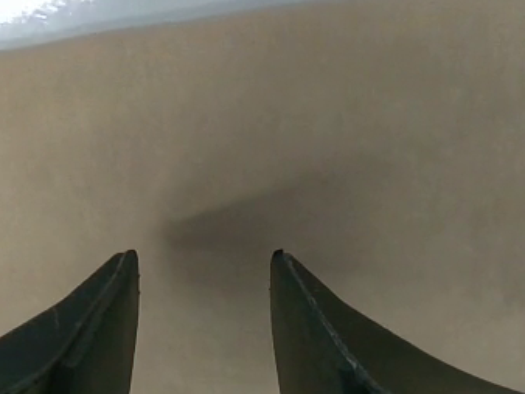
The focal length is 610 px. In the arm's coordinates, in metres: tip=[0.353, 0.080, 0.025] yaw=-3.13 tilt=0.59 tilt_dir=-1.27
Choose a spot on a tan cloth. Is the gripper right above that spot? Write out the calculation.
Tan cloth: at (466, 151)
Going straight down, the gripper lands at: (214, 244)
Gap right in the picture ~ 0.060 m
Gap up in the picture ~ 0.028 m
Picture right, in the arm's axes = (cos(yaw), sin(yaw)) = (cos(-3.13), sin(-3.13)) = (-1.000, -0.012)
Picture up, in the arm's axes = (-sin(yaw), cos(yaw)) = (0.012, -1.000)
Move = gap right * picture right + gap up * picture up = 0.060 * (-1.000, -0.012) + 0.028 * (0.012, -1.000) = (-0.060, -0.029) m
Goal = tip + move = (0.353, 0.080) + (-0.060, -0.029) = (0.293, 0.051) m
Distance to move = sqrt((-0.060)**2 + (-0.029)**2) = 0.067 m
Lined up (within 0.02 m)? 0.067 >= 0.02, so no
